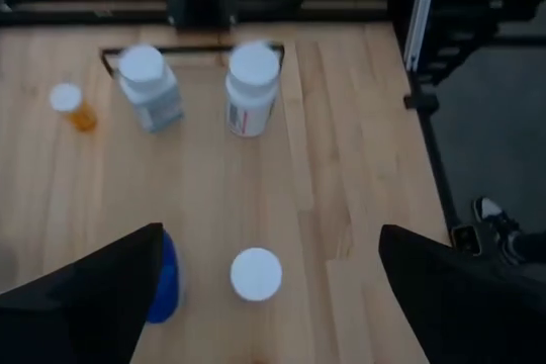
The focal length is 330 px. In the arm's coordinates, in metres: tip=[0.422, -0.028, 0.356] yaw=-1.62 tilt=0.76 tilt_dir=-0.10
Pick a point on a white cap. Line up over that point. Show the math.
White cap: pixel (257, 269)
Going straight down, the gripper lands at: (256, 287)
Error right in the picture ~ 0.001 m
Error up in the picture ~ 0.013 m
Picture right, in the arm's axes = (cos(yaw), sin(yaw)) = (cos(-1.62), sin(-1.62)) = (-0.049, -0.999)
Picture up, in the arm's axes = (-sin(yaw), cos(yaw)) = (0.999, -0.049)
Move = error right * picture right + error up * picture up = 0.001 * (-0.049, -0.999) + 0.013 * (0.999, -0.049) = (0.013, -0.002) m
Goal = tip + move = (0.422, -0.028) + (0.013, -0.002) = (0.435, -0.030) m
Length of the move = sqrt(0.013**2 + (-0.002)**2) = 0.013 m
Already lined up (within 0.02 m)? 0.013 < 0.02, so yes
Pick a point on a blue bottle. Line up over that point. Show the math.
Blue bottle: pixel (167, 296)
Going straight down, the gripper lands at: (256, 287)
Error right in the picture ~ -0.062 m
Error up in the picture ~ -0.007 m
Picture right, in the arm's axes = (cos(yaw), sin(yaw)) = (cos(-1.62), sin(-1.62)) = (-0.049, -0.999)
Picture up, in the arm's axes = (-sin(yaw), cos(yaw)) = (0.999, -0.049)
Move = error right * picture right + error up * picture up = -0.062 * (-0.049, -0.999) + (-0.007) * (0.999, -0.049) = (-0.004, 0.062) m
Goal = tip + move = (0.422, -0.028) + (-0.004, 0.062) = (0.418, 0.034) m
Length of the move = sqrt((-0.004)**2 + 0.062**2) = 0.062 m
Already lined up (within 0.02 m)? 0.062 >= 0.02, so no
